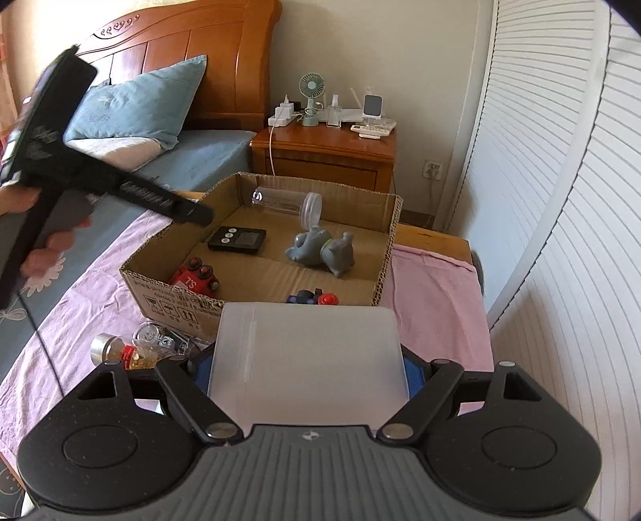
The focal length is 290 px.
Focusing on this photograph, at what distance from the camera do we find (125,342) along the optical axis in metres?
0.288

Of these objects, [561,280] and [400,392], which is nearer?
[400,392]

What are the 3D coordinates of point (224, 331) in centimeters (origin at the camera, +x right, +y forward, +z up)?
(-3.3, 11.0, -2.2)

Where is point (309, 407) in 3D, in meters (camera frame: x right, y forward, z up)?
(-0.001, 0.092, -0.044)

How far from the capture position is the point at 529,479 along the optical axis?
34 millimetres

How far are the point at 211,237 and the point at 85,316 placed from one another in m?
0.208

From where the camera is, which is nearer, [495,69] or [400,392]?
[400,392]

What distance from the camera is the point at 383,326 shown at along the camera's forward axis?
11.3cm

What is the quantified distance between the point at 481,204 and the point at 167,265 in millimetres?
983

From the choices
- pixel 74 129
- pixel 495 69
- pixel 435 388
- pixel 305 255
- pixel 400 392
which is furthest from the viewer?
pixel 74 129

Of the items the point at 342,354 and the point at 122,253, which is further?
the point at 122,253

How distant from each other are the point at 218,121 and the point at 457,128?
99.5 centimetres

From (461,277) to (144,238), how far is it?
480mm

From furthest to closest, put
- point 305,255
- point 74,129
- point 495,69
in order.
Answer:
point 74,129
point 495,69
point 305,255

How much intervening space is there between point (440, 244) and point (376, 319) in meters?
0.365

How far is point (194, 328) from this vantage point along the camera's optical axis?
0.278 meters

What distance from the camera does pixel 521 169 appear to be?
1.972 feet

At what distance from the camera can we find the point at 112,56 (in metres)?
0.950

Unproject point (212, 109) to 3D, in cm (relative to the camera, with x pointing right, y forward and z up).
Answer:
(-40.6, 103.4, 67.4)

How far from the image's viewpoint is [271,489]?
1.62 inches

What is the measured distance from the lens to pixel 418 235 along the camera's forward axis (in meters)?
0.443

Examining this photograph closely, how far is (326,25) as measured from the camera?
87.7 cm

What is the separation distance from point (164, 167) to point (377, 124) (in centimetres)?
76.0
